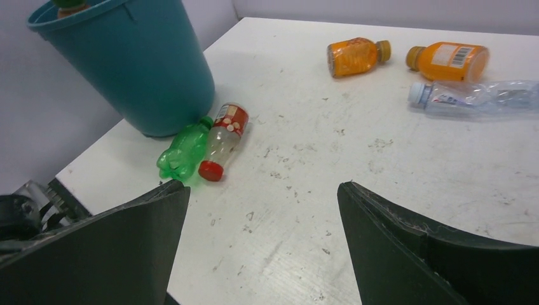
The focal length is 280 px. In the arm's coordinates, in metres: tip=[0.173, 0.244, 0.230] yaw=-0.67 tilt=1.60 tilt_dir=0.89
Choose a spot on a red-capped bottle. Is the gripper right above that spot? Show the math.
Red-capped bottle: at (222, 136)
Spot straight below the gripper: (319, 297)
Gap right in the image ~ -0.129 m
Gap up in the image ~ 0.254 m
Image right, in the arm's axes = (cos(yaw), sin(yaw)) = (cos(-0.67), sin(-0.67)) = (0.784, -0.621)
Image up, in the arm's axes = (-sin(yaw), cos(yaw)) = (0.621, 0.784)
Move = gap right * image right + gap up * image up = -0.129 * (0.784, -0.621) + 0.254 * (0.621, 0.784) = (0.057, 0.279) m
Goal = tip + move = (0.173, 0.244) + (0.057, 0.279) = (0.230, 0.523) m
Length of the move = sqrt(0.057**2 + 0.279**2) = 0.285 m
Lined up (within 0.02 m)? 0.285 >= 0.02, so no
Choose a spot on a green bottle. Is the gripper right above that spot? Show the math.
Green bottle: at (181, 152)
Spot straight below the gripper: (319, 297)
Gap right in the image ~ -0.194 m
Gap up in the image ~ 0.221 m
Image right, in the arm's axes = (cos(yaw), sin(yaw)) = (cos(-0.67), sin(-0.67)) = (0.784, -0.621)
Image up, in the arm's axes = (-sin(yaw), cos(yaw)) = (0.621, 0.784)
Move = gap right * image right + gap up * image up = -0.194 * (0.784, -0.621) + 0.221 * (0.621, 0.784) = (-0.015, 0.294) m
Goal = tip + move = (0.173, 0.244) + (-0.015, 0.294) = (0.158, 0.538) m
Length of the move = sqrt((-0.015)**2 + 0.294**2) = 0.294 m
Lined up (within 0.02 m)? 0.294 >= 0.02, so no
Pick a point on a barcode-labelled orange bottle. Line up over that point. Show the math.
Barcode-labelled orange bottle: at (448, 60)
Spot straight below the gripper: (319, 297)
Gap right in the image ~ 0.255 m
Gap up in the image ~ 0.314 m
Image right, in the arm's axes = (cos(yaw), sin(yaw)) = (cos(-0.67), sin(-0.67)) = (0.784, -0.621)
Image up, in the arm's axes = (-sin(yaw), cos(yaw)) = (0.621, 0.784)
Move = gap right * image right + gap up * image up = 0.255 * (0.784, -0.621) + 0.314 * (0.621, 0.784) = (0.395, 0.088) m
Goal = tip + move = (0.173, 0.244) + (0.395, 0.088) = (0.568, 0.332) m
Length of the move = sqrt(0.395**2 + 0.088**2) = 0.405 m
Already lined up (within 0.02 m)? 0.405 >= 0.02, so no
